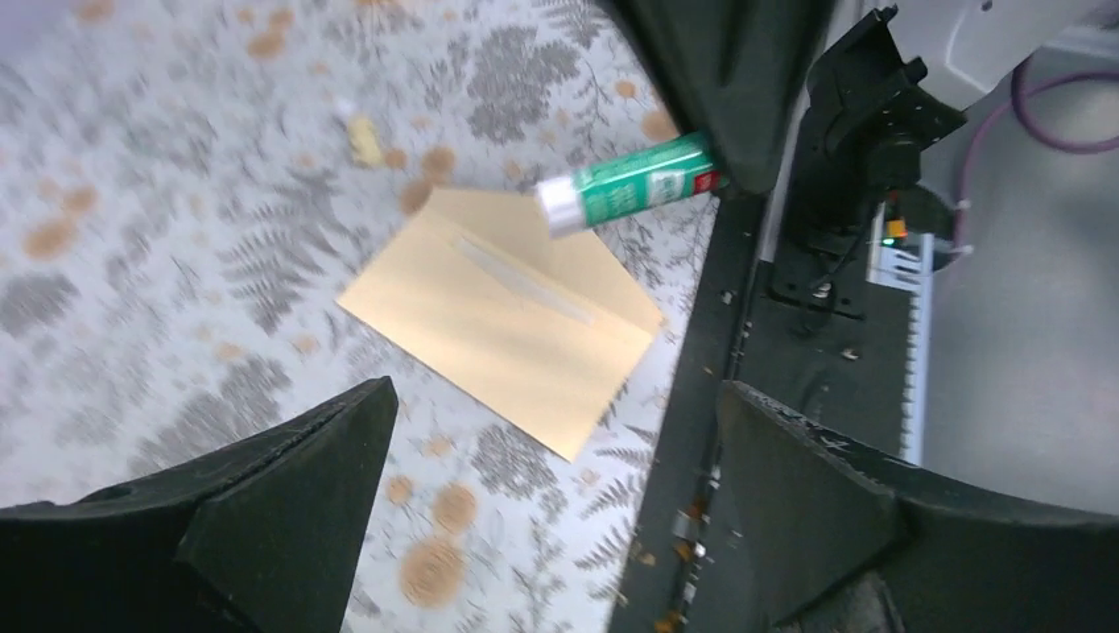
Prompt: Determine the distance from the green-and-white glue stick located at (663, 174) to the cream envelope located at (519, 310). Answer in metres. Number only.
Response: 0.263

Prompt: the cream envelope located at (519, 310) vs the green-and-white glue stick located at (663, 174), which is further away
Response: cream envelope

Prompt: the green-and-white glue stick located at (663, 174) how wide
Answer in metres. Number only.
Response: 0.018

